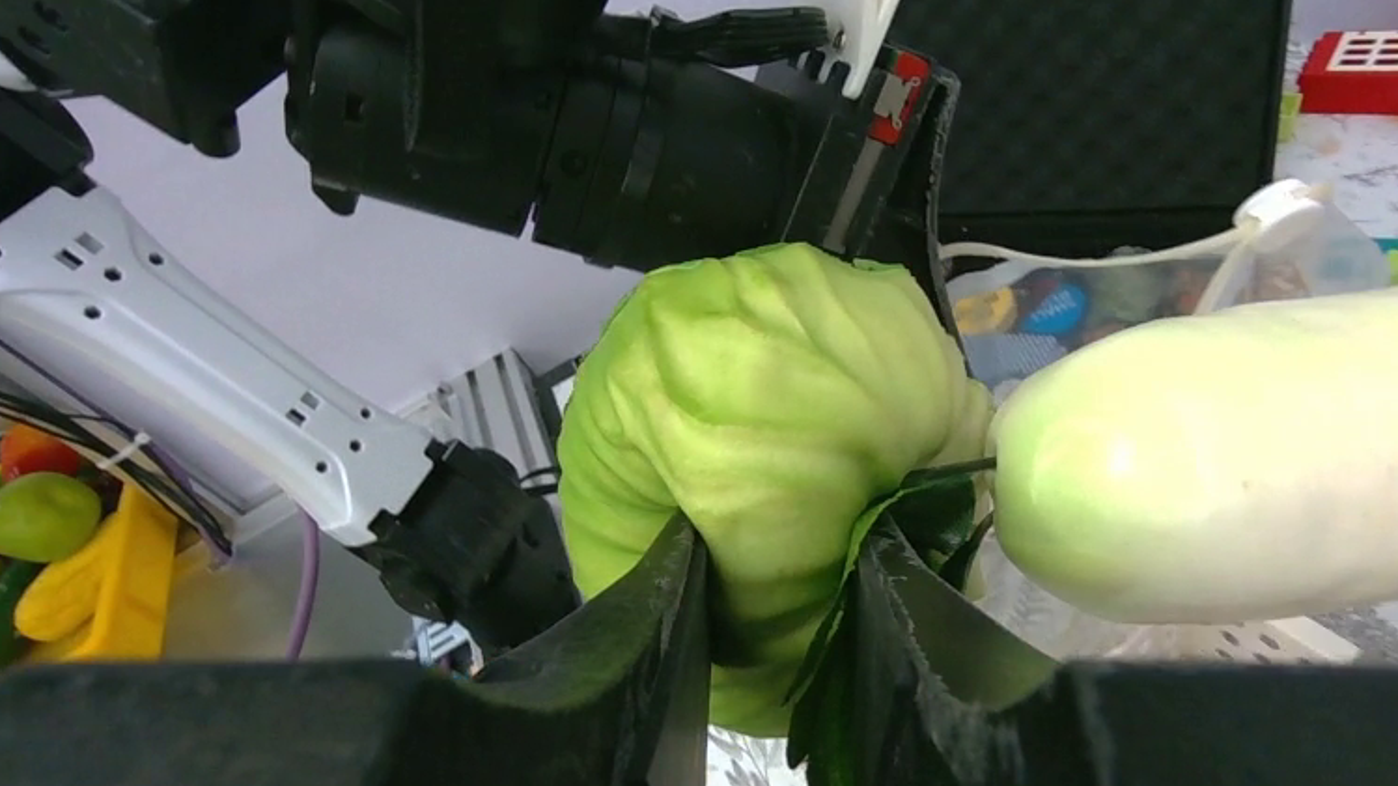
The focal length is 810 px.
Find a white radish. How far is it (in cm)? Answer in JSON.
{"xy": [1281, 458], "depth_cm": 12.1}
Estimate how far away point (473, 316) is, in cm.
73.2
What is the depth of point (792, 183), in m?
0.193
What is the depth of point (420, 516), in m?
0.422
